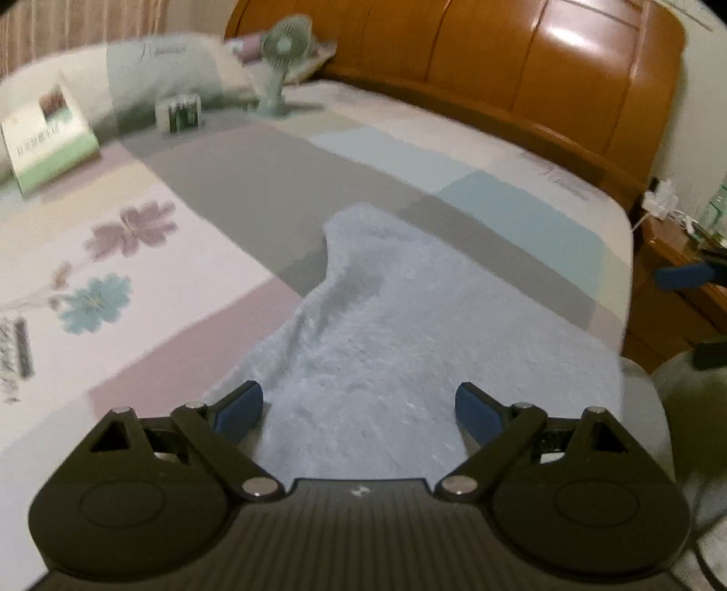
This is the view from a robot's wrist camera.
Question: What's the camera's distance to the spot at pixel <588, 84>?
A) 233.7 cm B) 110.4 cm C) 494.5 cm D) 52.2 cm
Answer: D

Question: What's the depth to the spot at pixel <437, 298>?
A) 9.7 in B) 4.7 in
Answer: A

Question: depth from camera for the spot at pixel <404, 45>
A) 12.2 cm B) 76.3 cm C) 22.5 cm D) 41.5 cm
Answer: B

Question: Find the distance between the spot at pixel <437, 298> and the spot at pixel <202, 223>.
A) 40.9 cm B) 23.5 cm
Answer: B

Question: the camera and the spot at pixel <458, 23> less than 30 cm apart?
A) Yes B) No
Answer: B

